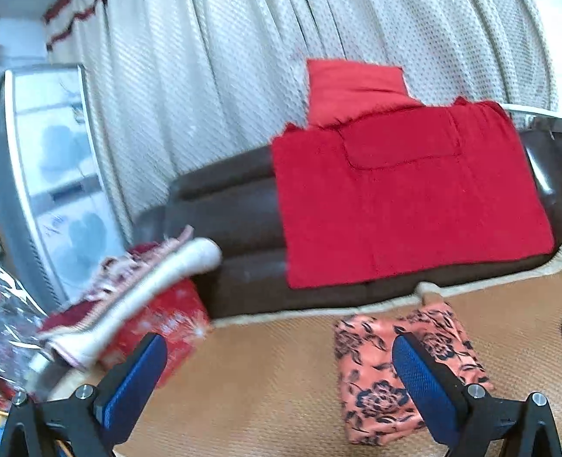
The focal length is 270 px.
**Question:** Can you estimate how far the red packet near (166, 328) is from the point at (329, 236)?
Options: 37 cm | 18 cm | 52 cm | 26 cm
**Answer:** 52 cm

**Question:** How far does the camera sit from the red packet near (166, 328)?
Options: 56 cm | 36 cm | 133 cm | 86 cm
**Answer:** 56 cm

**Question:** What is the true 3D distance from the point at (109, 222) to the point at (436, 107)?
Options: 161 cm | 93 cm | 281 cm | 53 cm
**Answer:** 161 cm

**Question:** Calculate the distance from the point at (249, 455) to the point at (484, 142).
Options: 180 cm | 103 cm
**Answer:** 103 cm

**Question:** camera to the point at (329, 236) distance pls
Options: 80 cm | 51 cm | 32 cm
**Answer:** 80 cm

